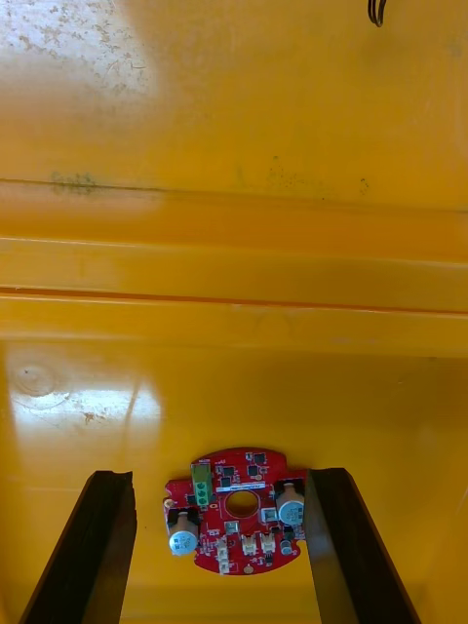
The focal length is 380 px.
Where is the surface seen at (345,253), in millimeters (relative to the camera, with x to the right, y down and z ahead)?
(33, -14, 105)

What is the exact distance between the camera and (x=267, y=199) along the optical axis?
6.31 inches

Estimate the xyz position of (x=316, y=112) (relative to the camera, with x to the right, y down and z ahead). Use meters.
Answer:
(0.036, -0.074, 0.148)

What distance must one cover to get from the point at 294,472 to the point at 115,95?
8.19 inches

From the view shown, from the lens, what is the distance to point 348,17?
135 mm

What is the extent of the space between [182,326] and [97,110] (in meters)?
0.09

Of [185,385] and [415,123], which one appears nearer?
[415,123]

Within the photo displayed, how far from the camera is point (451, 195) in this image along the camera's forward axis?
0.532 ft

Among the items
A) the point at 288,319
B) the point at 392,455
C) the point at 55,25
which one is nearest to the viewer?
the point at 288,319

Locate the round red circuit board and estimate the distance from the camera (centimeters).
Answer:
(237, 513), 22.6 centimeters

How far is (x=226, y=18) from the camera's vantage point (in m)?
0.13

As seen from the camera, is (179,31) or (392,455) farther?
(392,455)

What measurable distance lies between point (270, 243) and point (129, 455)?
16.2cm

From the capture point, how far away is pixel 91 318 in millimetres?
109

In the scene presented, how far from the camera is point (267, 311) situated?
10.9cm

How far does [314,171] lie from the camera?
156 millimetres

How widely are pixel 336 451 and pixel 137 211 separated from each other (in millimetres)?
174

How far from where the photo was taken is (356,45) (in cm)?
13.9
